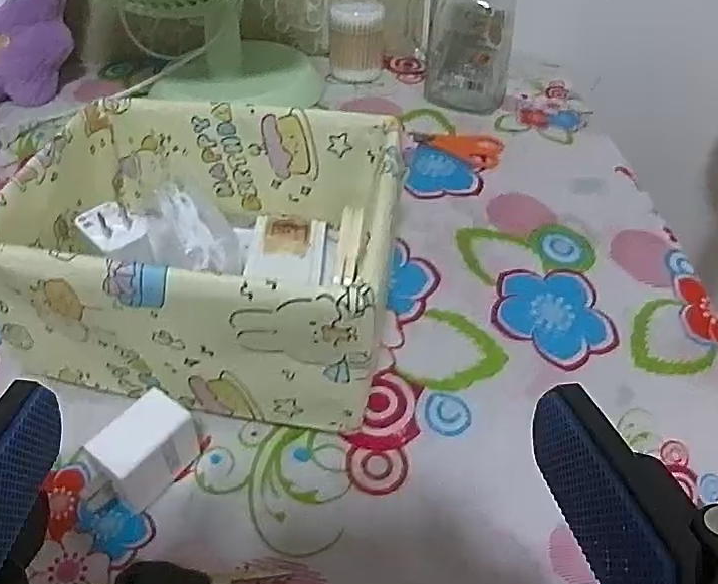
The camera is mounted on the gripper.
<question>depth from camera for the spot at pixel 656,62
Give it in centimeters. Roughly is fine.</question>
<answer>67cm.</answer>
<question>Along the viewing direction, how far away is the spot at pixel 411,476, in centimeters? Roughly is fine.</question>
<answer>29cm.</answer>
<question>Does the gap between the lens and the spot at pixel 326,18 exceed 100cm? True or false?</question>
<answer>False.</answer>
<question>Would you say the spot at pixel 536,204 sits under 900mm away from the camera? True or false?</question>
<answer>True.</answer>
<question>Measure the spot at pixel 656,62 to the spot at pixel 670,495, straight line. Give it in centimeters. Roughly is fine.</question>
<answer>75cm.</answer>
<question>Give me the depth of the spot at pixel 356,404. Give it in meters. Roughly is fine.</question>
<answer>0.28m.</answer>
